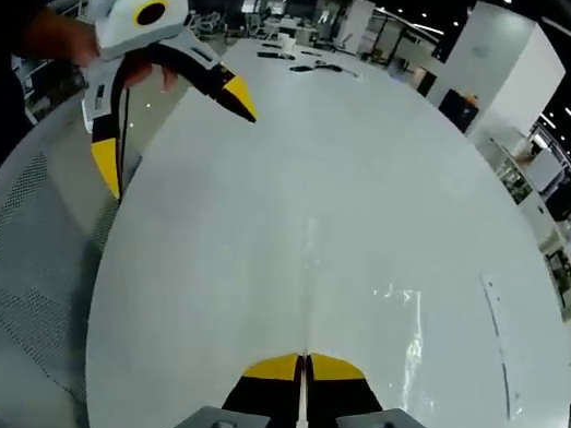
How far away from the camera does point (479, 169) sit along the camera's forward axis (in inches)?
26.37

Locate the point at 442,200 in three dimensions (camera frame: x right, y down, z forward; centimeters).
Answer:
(33.6, -4.0, 41.6)

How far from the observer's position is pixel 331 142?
431mm

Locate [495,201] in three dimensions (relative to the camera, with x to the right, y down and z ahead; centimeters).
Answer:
(70.2, -7.3, 54.4)

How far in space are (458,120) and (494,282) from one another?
7.580 ft

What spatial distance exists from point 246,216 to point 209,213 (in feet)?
0.149

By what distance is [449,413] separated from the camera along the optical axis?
15.0cm

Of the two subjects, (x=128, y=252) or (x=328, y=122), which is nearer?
(x=128, y=252)

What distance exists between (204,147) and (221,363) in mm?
303

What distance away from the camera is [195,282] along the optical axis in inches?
8.40

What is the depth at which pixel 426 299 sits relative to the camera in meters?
0.253

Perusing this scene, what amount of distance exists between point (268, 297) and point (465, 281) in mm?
330

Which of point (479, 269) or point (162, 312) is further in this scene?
point (479, 269)

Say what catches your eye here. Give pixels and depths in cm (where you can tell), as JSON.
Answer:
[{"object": "mesh chair", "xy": [27, 280]}, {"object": "bag", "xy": [415, 318], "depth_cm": 23.3}, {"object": "table", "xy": [311, 159], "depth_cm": 37.7}]

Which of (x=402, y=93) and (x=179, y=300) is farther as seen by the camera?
(x=402, y=93)

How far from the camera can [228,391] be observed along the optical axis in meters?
0.154

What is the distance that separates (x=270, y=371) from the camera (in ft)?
0.277

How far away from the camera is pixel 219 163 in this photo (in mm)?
327
